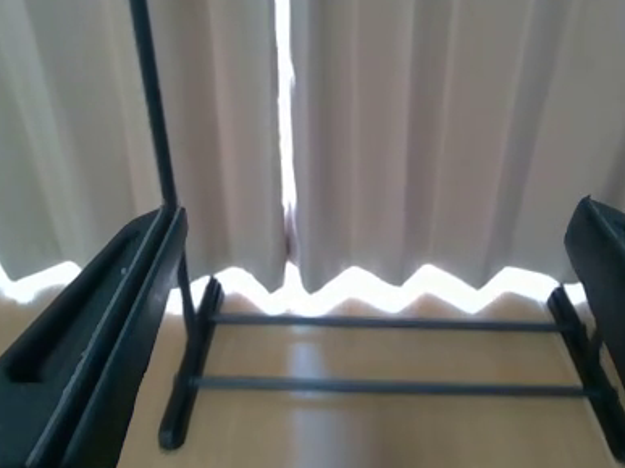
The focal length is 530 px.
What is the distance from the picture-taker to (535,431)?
2.827 ft

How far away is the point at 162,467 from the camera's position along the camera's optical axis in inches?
32.74

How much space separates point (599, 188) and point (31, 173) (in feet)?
3.610

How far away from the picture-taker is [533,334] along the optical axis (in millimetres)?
1032

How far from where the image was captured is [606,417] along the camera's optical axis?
2.823 ft

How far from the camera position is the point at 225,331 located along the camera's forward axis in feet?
3.475

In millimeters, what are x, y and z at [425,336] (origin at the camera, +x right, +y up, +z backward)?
(220, -200, -1036)

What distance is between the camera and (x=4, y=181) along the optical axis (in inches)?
41.48

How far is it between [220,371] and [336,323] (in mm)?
245

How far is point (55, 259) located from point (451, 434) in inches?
35.40

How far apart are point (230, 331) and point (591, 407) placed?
677 millimetres

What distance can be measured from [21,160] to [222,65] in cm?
45.1

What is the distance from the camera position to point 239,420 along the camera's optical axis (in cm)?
89.8

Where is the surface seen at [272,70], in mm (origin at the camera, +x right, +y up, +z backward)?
(-68, 271, -877)

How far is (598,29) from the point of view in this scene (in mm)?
834

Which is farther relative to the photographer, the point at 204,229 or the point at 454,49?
the point at 204,229

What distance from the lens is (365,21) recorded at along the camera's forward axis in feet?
2.775

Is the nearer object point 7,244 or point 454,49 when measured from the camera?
point 454,49

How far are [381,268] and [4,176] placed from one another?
76.6cm

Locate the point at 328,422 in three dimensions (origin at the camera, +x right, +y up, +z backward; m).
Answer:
(0.025, -0.317, -0.890)

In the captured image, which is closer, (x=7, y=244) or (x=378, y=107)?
(x=378, y=107)
